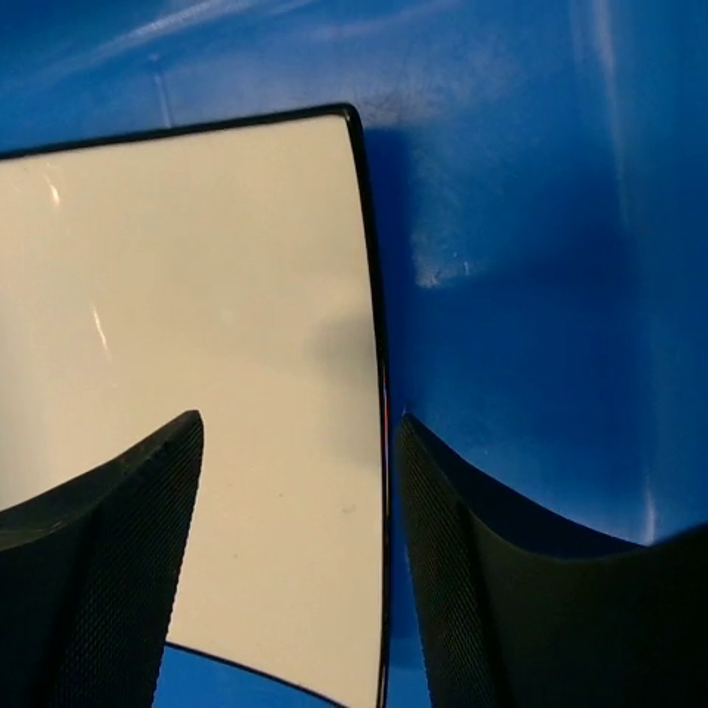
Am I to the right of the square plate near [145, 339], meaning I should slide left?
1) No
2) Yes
2

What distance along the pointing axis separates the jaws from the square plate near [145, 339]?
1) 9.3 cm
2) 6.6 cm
2

